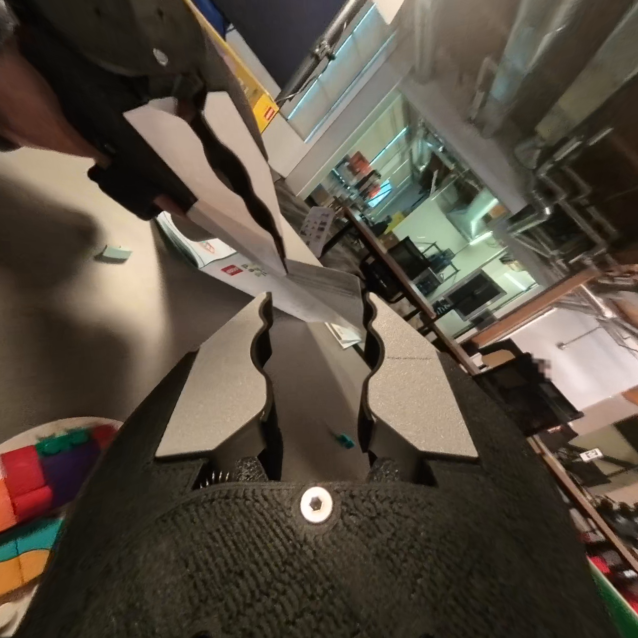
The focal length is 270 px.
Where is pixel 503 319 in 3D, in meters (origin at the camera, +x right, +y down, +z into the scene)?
(3.002, 0.003, 4.346)

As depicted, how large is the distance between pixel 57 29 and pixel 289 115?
5071mm

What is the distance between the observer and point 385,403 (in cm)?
7.5

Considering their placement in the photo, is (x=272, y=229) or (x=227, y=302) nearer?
(x=272, y=229)

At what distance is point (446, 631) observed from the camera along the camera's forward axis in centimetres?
3.7

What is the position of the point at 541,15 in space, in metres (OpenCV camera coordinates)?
(1.772, -2.416, 2.128)

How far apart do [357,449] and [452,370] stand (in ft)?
0.66

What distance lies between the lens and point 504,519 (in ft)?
0.17

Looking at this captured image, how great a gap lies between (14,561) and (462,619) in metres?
0.12

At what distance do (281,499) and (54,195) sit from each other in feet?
0.80

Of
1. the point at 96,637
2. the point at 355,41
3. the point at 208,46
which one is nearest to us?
the point at 96,637

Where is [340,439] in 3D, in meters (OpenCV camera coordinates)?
(0.020, 0.110, 0.245)

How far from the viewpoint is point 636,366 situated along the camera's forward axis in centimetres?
491.8

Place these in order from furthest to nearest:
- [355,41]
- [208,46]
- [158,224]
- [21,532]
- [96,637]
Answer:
[355,41] > [158,224] > [208,46] > [21,532] > [96,637]

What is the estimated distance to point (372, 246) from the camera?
2.21 m

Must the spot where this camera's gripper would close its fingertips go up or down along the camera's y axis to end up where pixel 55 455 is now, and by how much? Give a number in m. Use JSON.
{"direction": "down", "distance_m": 0.063}

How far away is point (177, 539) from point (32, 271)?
168mm

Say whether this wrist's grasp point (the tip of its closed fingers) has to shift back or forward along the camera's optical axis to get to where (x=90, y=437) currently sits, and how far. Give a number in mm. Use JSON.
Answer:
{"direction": "back", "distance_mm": 44}

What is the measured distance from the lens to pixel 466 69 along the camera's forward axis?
391.5 cm

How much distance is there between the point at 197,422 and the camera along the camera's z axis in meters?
0.07

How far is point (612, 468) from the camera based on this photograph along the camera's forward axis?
4.42 meters

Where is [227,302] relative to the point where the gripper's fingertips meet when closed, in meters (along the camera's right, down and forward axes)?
(-0.084, -0.002, 0.094)

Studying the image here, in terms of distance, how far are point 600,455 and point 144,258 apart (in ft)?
20.71

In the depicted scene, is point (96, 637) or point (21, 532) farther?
point (21, 532)

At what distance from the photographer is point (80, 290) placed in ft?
0.50

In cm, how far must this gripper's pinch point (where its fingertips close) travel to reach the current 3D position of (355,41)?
540.7

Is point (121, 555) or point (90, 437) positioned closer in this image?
point (121, 555)
